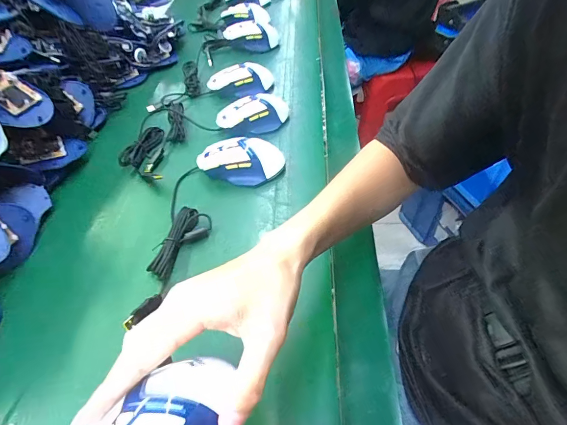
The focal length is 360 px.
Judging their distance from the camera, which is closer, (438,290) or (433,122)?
(433,122)

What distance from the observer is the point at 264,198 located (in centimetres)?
49.1

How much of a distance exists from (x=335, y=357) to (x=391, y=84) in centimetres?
108.3

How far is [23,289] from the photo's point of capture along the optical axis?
421mm

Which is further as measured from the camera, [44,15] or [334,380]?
[44,15]

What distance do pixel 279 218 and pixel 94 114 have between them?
14.81 inches

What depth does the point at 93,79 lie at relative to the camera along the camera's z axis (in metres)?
0.646

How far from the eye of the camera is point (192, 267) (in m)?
0.421

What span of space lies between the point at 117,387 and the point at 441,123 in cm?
32.0

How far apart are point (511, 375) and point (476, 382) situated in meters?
0.030

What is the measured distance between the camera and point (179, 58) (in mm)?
770

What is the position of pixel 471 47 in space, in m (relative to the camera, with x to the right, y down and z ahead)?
(0.147, -0.129, 0.282)

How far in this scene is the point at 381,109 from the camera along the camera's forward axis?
1240mm

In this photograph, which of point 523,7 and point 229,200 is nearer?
point 523,7

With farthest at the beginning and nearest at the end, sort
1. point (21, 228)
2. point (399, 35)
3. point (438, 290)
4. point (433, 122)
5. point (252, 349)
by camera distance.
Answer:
point (399, 35), point (21, 228), point (438, 290), point (433, 122), point (252, 349)

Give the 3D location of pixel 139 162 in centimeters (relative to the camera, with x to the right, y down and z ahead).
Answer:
(-21.6, -7.6, 54.2)

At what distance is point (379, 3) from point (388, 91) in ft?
0.968

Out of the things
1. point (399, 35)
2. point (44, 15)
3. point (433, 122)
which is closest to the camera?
point (433, 122)

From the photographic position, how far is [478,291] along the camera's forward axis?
1.214 ft

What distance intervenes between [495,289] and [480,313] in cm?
3.7

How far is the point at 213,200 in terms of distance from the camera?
1.579 feet

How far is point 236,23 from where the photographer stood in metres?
0.781

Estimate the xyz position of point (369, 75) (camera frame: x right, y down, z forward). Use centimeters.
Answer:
(28.2, -45.0, 118.5)
